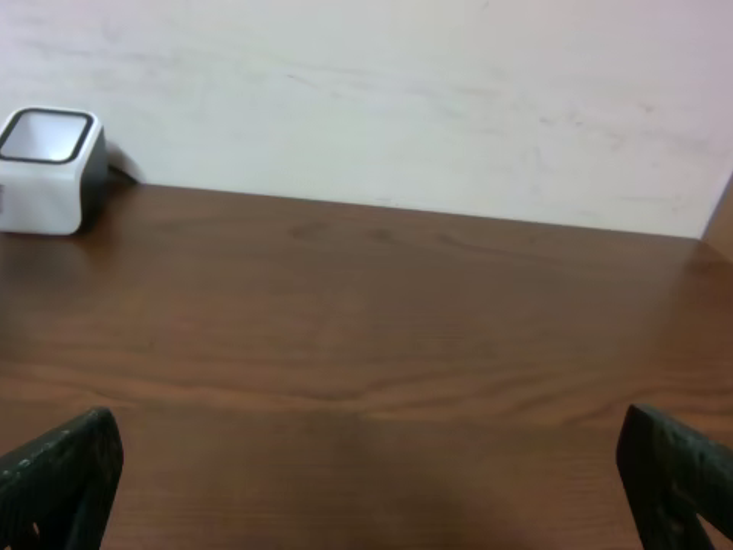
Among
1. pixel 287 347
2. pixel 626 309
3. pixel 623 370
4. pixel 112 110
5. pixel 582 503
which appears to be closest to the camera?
pixel 582 503

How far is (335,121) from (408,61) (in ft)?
0.34

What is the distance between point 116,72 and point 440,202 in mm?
396

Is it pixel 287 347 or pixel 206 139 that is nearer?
pixel 287 347

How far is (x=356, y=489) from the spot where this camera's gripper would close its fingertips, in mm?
201

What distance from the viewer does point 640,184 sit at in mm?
638

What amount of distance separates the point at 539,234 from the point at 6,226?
0.57 meters

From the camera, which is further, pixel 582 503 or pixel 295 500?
pixel 582 503

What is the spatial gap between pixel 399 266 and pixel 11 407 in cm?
33.3

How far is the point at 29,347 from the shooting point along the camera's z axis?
33.3 cm

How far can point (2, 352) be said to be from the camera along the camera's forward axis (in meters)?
0.33

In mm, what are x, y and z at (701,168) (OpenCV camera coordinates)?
(431, -136, 634)

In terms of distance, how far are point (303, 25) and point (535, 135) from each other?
296mm

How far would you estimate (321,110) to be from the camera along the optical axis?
1.838 feet

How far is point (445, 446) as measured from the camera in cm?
31.2

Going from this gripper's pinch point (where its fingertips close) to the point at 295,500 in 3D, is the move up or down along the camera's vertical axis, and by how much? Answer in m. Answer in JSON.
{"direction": "down", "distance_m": 0.087}

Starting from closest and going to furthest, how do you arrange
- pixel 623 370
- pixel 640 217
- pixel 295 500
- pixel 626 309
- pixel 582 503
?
pixel 295 500, pixel 582 503, pixel 623 370, pixel 626 309, pixel 640 217

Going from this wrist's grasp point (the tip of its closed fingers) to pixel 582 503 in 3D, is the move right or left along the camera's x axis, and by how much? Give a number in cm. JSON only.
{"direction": "right", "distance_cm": 12.7}

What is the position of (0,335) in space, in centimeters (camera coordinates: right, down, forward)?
(-25.4, 4.2, 34.0)

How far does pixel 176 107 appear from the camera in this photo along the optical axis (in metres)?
0.55

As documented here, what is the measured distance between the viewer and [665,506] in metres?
0.08

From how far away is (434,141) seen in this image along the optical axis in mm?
588

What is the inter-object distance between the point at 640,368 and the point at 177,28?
547mm

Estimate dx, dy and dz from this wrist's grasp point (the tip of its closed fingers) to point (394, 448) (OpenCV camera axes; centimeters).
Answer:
(1.8, 7.2, 21.0)

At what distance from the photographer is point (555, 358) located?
0.41 m

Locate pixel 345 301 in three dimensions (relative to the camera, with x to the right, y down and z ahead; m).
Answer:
(-0.018, 0.023, 0.433)

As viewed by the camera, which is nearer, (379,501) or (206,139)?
(379,501)
